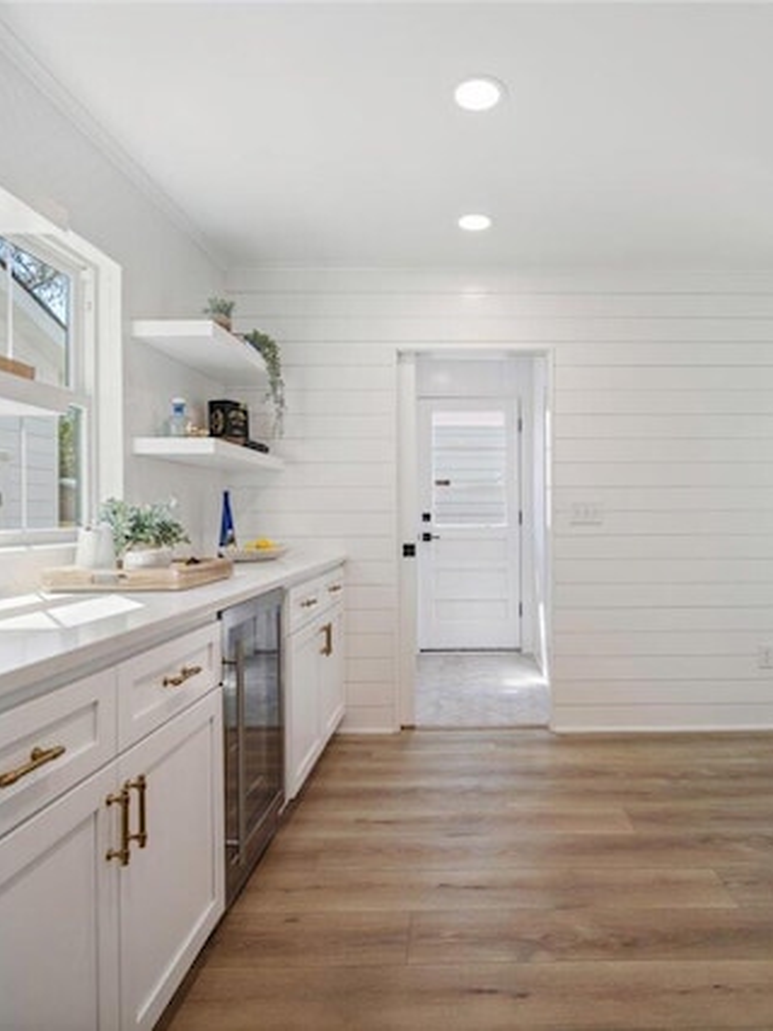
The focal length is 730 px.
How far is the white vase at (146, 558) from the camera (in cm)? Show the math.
Endpoints: (121, 560), (172, 555)
Actual span ≈ 16.6 cm
Span in the image = √((172 - 121)² + (560 - 555)²) = 51 px
Depth = focal length · actual span / span in the image = 730 · 16.6 / 51 = 237.6 cm
